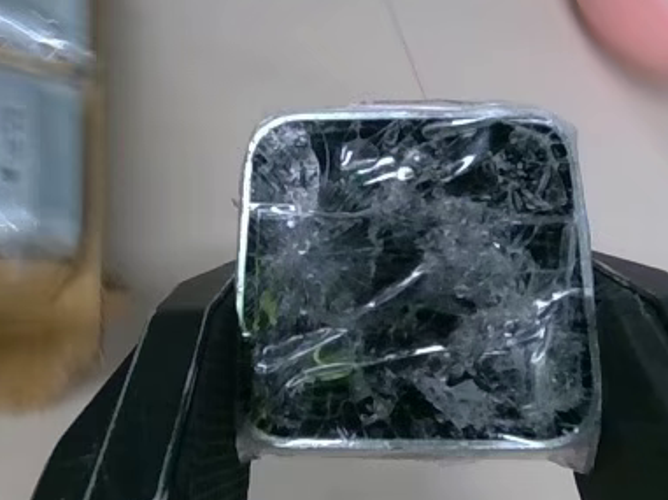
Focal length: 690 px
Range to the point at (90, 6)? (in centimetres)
That's 17.5 cm.

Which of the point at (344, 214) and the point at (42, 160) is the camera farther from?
The point at (42, 160) sits farther back.

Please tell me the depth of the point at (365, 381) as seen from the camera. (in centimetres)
7.9 cm or so.

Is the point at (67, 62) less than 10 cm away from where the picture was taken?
No.

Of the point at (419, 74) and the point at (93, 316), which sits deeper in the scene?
The point at (419, 74) sits farther back.

